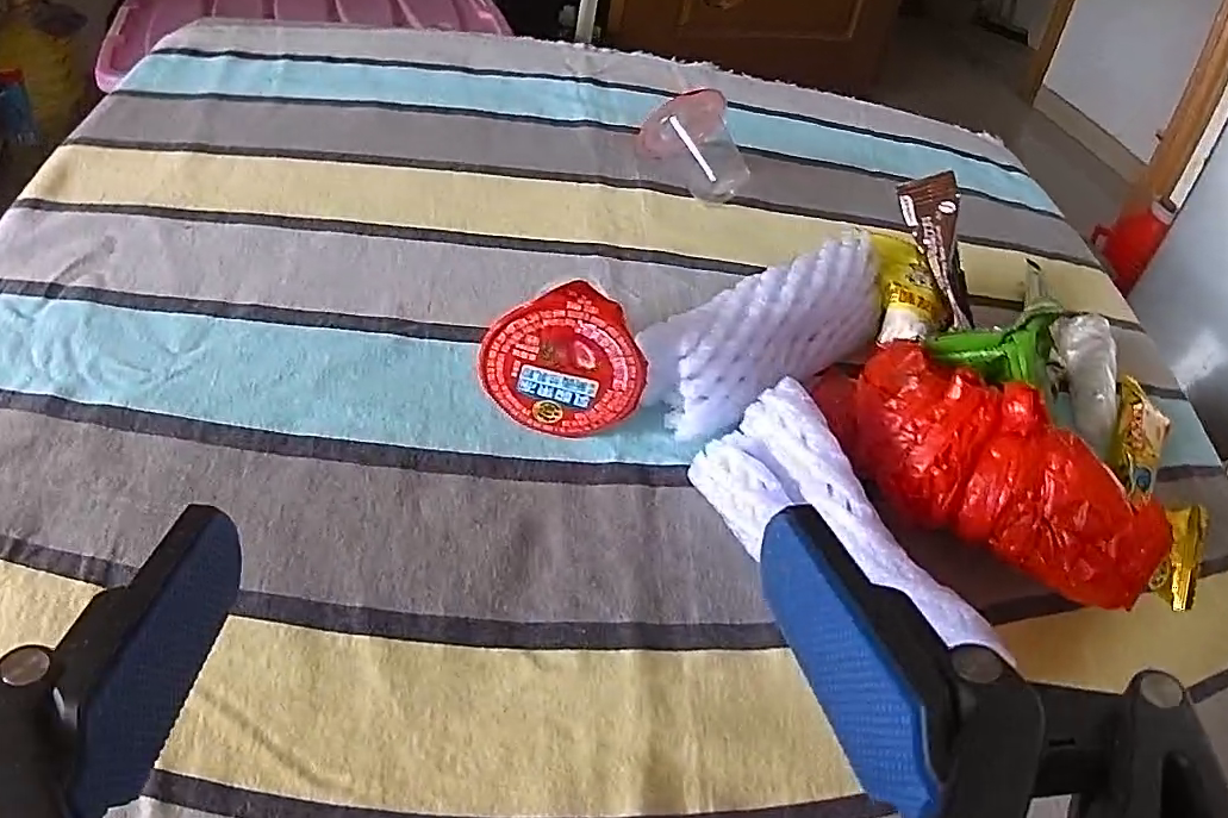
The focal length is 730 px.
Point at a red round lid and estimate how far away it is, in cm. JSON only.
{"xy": [561, 367], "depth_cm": 20.5}
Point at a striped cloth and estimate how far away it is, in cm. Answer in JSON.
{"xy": [502, 748], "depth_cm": 14.8}
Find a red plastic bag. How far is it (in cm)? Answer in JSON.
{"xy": [965, 453], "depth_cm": 17.6}
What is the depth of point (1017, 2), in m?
2.802
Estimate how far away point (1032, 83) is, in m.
2.075
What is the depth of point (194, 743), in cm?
13.8
